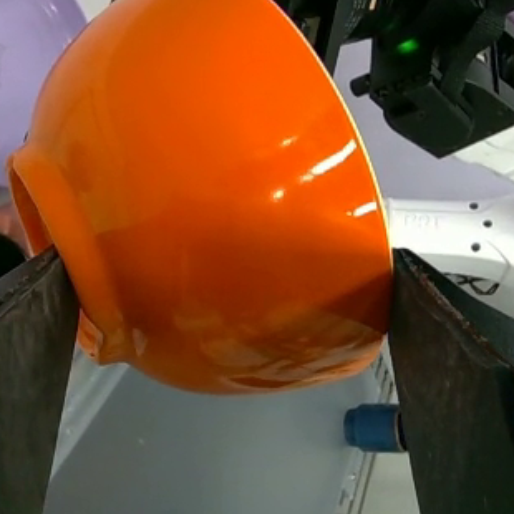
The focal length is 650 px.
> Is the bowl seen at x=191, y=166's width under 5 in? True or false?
True.
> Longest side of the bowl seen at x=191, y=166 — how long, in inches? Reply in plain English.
About 3.8 in, I think.
